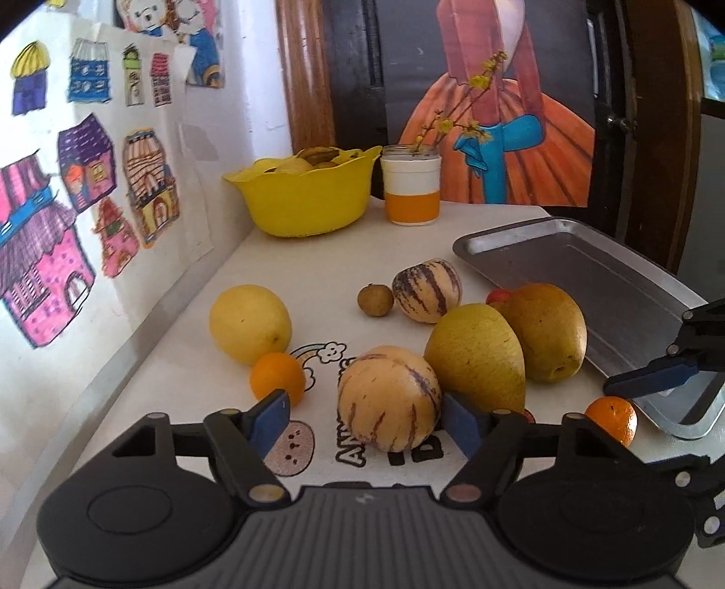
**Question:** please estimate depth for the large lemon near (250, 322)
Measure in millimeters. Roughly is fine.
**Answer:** 199

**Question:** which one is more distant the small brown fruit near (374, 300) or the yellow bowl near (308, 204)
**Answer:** yellow bowl

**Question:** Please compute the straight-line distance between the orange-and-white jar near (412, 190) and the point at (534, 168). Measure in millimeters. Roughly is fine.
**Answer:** 541

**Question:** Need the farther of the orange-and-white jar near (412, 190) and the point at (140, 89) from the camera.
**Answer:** orange-and-white jar near (412, 190)

